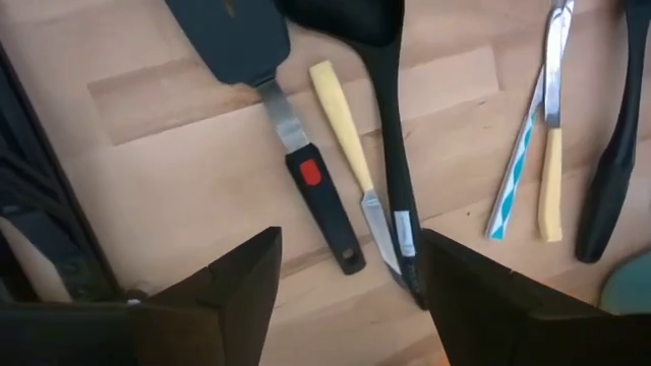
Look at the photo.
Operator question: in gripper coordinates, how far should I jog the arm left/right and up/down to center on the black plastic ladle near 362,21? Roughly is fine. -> 2 centimetres to the right, 8 centimetres up
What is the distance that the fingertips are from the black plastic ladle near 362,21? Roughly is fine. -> 19 centimetres
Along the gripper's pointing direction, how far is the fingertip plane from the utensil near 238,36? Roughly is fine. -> 16 centimetres
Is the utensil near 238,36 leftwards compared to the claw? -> yes
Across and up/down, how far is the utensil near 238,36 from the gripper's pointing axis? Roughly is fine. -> 7 centimetres to the left, 7 centimetres up
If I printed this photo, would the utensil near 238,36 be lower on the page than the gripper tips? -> no
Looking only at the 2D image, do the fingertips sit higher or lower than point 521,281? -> higher
